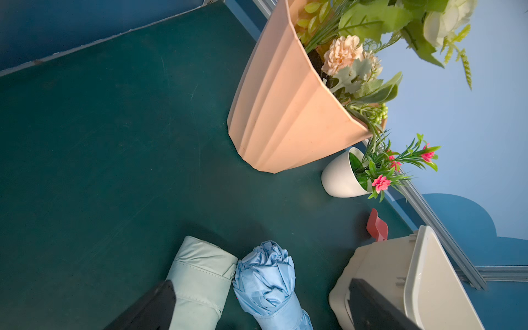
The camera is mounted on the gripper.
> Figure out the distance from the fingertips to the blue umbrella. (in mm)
129 mm
